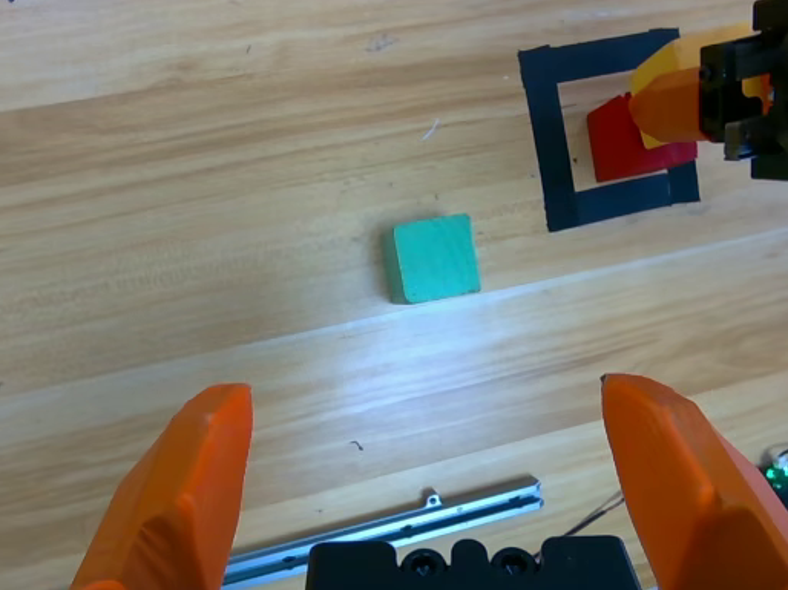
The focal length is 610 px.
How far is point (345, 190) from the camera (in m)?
0.33
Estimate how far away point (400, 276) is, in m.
0.30
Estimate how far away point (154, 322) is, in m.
0.32
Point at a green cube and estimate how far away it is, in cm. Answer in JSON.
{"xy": [431, 262], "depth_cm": 30.3}
